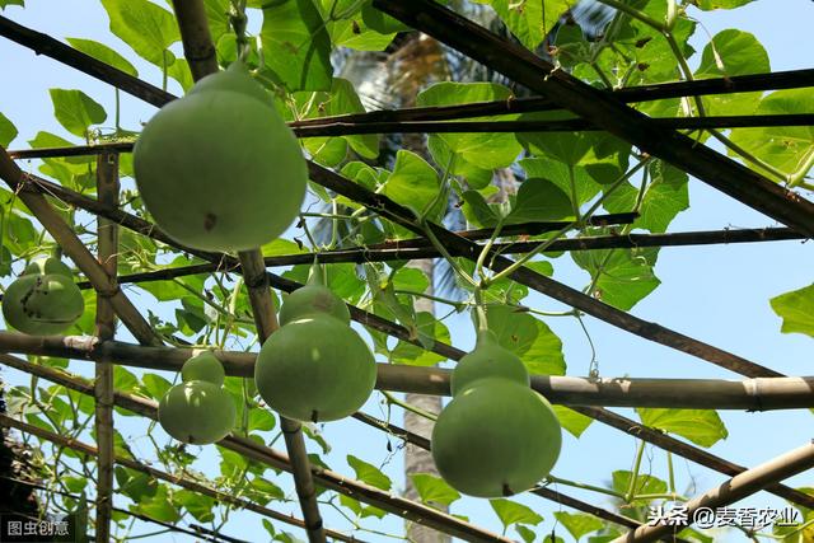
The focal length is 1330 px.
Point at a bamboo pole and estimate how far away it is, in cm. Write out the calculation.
Position in the image: (538, 277)
Endpoints: (309, 167), (779, 373)
Apparent size = √((779 − 309)² + (373 − 167)²) = 513 px
True size ≈ 88.4 cm
Depth = focal length × true size / apparent size = 1330 × 88.4 / 513 = 229.2 cm
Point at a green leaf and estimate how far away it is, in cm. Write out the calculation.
Position in the image: (469, 143)
Endpoints: (443, 83), (494, 168)
Apparent size = √((494 − 443)² + (168 − 83)²) = 99 px
True size ≈ 16.0 cm
Depth = focal length × true size / apparent size = 1330 × 16.0 / 99 = 214.9 cm
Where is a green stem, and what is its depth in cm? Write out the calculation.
Position in the image: (567, 226)
Endpoints: (485, 286), (650, 159)
Apparent size = √((650 − 485)² + (286 − 159)²) = 208 px
True size ≈ 31.2 cm
Depth = focal length × true size / apparent size = 1330 × 31.2 / 208 = 199.5 cm
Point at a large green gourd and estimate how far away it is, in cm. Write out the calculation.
Position in the image: (220, 165)
Endpoints: (201, 80), (241, 249)
Apparent size = √((241 − 201)² + (249 − 80)²) = 174 px
True size ≈ 18.3 cm
Depth = focal length × true size / apparent size = 1330 × 18.3 / 174 = 139.9 cm
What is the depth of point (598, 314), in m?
2.310
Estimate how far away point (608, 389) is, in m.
2.107
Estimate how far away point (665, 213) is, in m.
2.360
